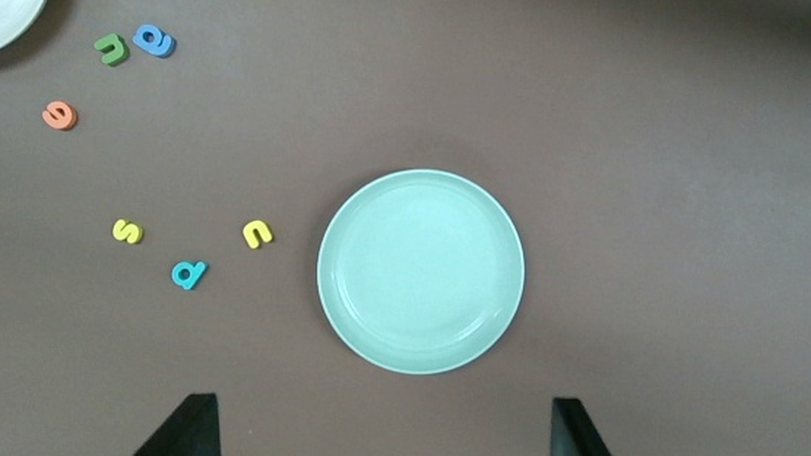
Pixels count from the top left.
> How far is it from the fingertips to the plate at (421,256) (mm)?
398 mm
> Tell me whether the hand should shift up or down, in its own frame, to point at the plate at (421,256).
down
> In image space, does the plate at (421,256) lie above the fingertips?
yes
